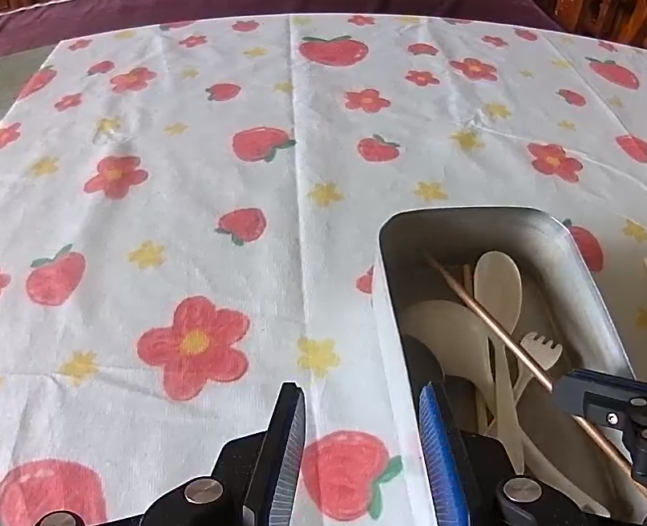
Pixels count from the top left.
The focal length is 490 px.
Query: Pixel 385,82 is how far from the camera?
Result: 48.2 cm
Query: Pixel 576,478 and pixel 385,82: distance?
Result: 40.4 cm
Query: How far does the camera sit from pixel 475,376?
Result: 25.2 cm
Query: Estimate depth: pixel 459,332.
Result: 26.6 cm
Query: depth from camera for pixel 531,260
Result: 31.0 cm
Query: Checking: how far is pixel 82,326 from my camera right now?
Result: 29.1 cm
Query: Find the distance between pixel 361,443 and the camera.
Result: 24.8 cm
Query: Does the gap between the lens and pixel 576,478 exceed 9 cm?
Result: yes
